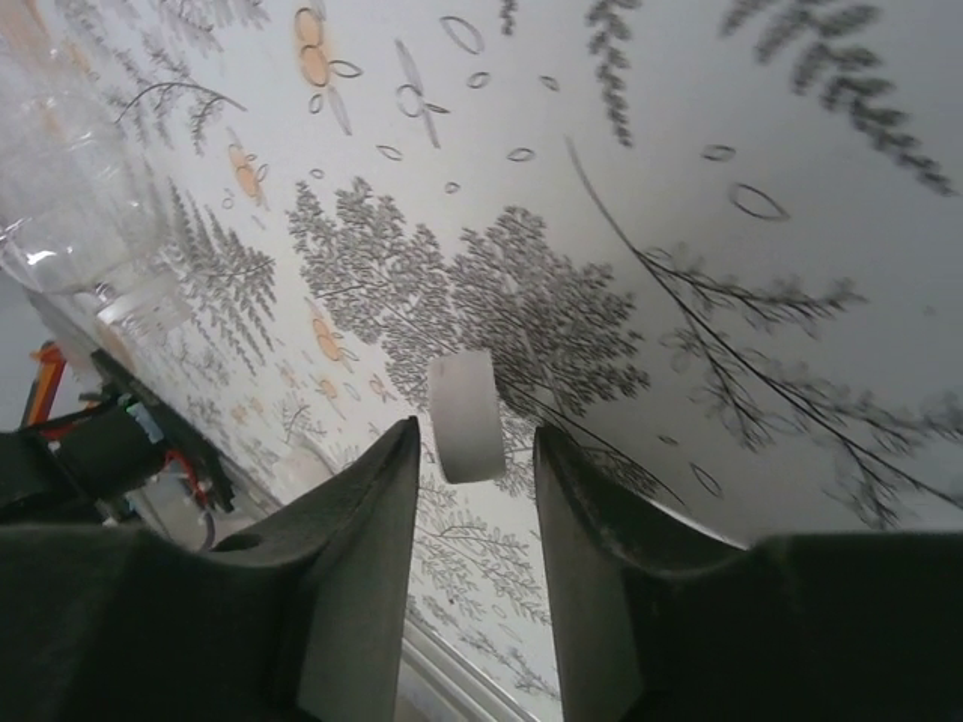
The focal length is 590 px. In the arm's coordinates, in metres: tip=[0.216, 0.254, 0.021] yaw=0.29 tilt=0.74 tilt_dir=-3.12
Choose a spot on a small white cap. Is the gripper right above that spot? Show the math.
Small white cap: pixel (468, 414)
Spot straight below the gripper: (505, 411)
Gap right in the image ≈ 0.003 m
Gap up in the image ≈ 0.014 m
Image right, in the arm's axes = (cos(yaw), sin(yaw)) = (cos(0.29), sin(0.29)) = (0.958, 0.286)
Image up, in the arm's axes = (-sin(yaw), cos(yaw)) = (-0.286, 0.958)
Move = gap right * image right + gap up * image up = 0.003 * (0.958, 0.286) + 0.014 * (-0.286, 0.958) = (-0.001, 0.014) m
Target = tip + move = (0.216, 0.254) + (-0.001, 0.014) = (0.215, 0.268) m
Length of the move = sqrt((-0.001)^2 + 0.014^2) = 0.014 m
Lined up (within 0.02 m)? 0.014 < 0.02, so yes
